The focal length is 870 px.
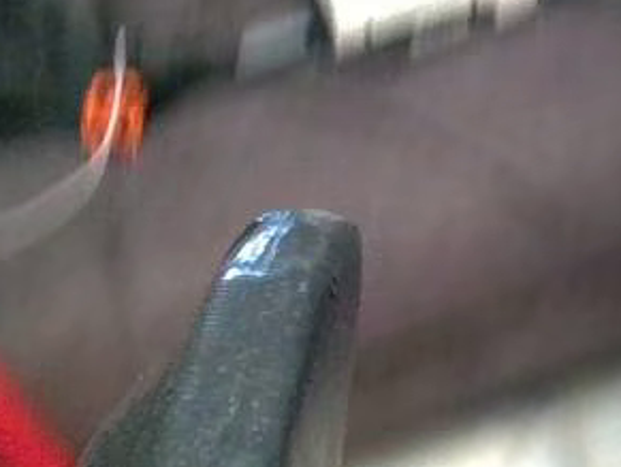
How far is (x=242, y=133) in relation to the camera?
94.8 cm

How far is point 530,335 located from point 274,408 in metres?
0.931

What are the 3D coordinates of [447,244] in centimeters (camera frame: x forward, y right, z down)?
(86.2, 13.7, 1.1)

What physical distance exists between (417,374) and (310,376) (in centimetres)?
90.8

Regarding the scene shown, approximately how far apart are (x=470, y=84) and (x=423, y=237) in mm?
176

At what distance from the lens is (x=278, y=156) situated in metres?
0.905

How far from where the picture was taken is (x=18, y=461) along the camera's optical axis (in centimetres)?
86.5

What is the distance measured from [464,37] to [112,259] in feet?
1.516

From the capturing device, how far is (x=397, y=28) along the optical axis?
107.0 centimetres

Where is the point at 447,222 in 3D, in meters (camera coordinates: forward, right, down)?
(0.857, 0.136, -0.011)

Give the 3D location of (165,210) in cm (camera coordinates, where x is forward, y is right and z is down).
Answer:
(90.4, -14.2, -2.5)

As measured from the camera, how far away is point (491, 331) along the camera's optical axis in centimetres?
94.5

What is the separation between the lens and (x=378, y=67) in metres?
0.988

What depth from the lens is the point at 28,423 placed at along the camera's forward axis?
0.871m

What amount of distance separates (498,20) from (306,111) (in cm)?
27.9

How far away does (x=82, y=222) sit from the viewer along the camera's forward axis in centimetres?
92.9

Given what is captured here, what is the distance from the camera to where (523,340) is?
0.955 m

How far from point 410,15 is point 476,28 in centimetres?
9.8
